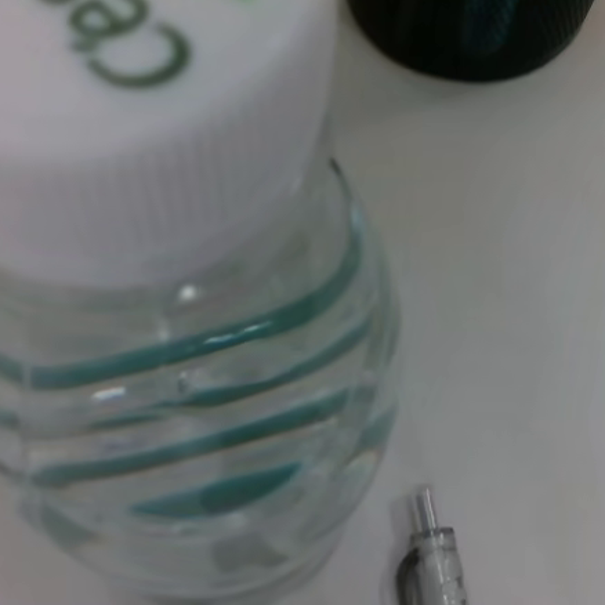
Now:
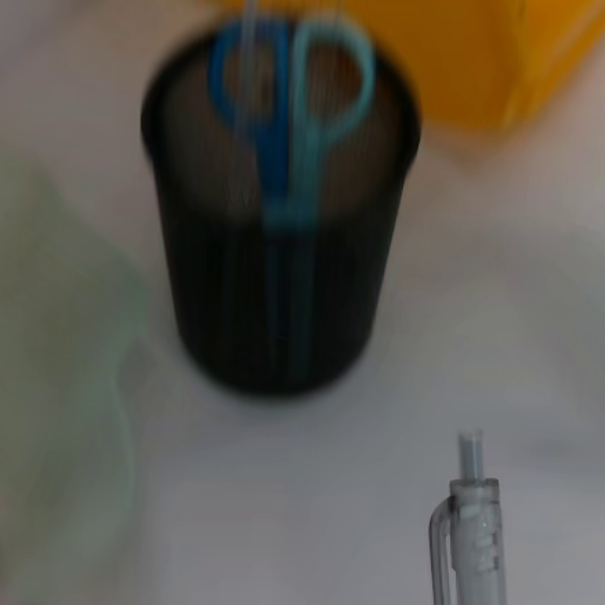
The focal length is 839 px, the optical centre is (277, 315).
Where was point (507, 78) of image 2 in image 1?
out of view
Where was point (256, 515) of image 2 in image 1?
[418, 208]
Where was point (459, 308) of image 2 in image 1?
out of view
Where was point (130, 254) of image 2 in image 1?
out of view
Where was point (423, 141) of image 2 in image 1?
out of view
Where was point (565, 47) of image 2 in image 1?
out of view
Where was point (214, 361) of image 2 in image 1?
[392, 21]
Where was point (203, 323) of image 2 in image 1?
out of view
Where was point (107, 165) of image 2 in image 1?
out of view
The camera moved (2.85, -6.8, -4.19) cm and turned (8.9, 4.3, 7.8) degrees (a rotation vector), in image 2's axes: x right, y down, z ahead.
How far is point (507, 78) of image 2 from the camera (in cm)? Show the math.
In image 1: out of view, so can't triangulate
Depth by eye ≈ 33.9 cm
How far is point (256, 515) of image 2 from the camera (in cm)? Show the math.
In image 1: (418, 208)
Lens distortion: small
Corrected for the turn = (418, 208) rotated by (-8.9, -4.3, -7.8) degrees = (346, 325)
Disparity in y = 325 − 515 = -190 px
Pixels from centre = 325 − 315 = 10 px
Depth = (focal length × move down − pixels from centre × move ahead) / disparity = (839 × (-6.8) − 10 × (-4.19)) / (-190) = (-5705.2 − (-41.9)) / (-190) = -5663.3 / (-190) = 29.8 cm
